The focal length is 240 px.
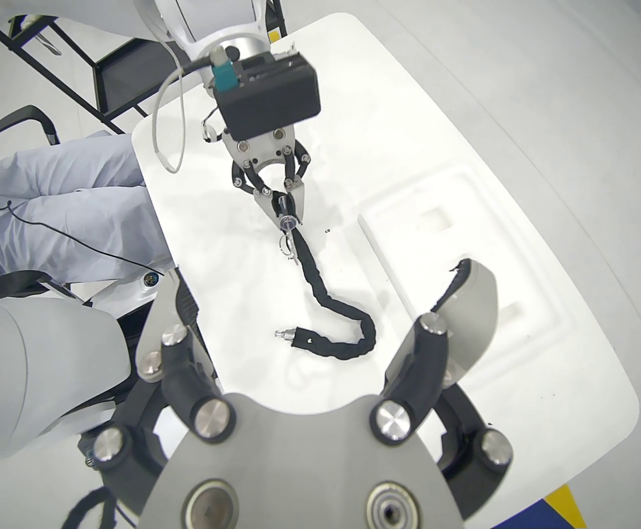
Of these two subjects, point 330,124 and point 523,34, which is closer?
point 330,124

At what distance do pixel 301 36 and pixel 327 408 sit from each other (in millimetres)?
779

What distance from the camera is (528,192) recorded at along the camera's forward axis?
3.248 feet

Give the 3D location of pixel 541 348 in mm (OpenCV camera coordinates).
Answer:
(359, 149, 347)

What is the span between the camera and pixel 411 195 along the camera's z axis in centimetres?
39.5

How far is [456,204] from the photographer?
390 millimetres

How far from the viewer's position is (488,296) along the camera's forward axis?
3.27 inches

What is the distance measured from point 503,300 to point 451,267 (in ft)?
0.298

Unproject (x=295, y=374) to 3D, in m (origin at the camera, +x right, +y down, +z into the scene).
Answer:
(-0.031, 0.203, 0.397)

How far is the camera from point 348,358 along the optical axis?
15.06 inches

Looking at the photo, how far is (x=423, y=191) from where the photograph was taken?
396mm

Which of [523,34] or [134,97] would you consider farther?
[523,34]

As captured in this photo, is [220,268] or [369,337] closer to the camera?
[369,337]

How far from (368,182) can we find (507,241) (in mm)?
252

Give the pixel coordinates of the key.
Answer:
(291,247)

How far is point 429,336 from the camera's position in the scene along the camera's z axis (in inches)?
3.04

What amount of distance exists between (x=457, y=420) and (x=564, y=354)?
0.465 meters

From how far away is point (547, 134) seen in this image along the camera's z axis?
1033 millimetres
